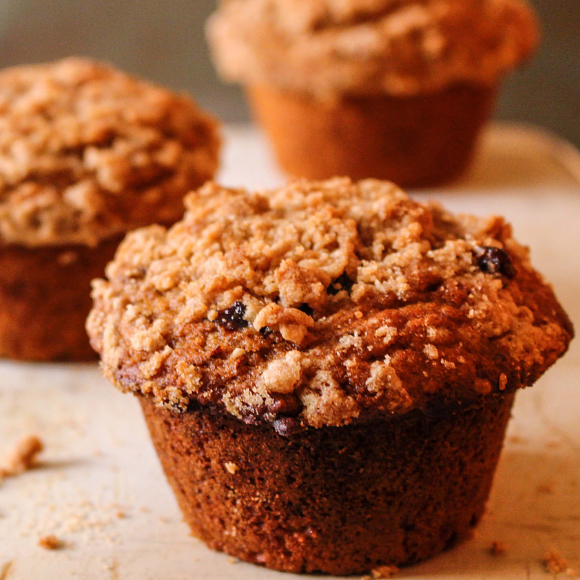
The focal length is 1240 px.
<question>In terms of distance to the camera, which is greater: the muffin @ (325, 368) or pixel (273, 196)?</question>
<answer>pixel (273, 196)</answer>
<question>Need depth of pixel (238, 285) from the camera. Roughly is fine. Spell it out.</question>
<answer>twenty-two centimetres</answer>
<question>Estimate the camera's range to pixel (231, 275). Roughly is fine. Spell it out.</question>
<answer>twenty-two centimetres</answer>
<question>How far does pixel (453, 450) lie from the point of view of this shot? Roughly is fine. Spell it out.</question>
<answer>twenty-two centimetres</answer>
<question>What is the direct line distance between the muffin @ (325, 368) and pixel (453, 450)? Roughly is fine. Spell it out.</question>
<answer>three centimetres</answer>
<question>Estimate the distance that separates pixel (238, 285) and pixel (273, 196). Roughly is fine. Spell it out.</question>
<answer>three centimetres</answer>
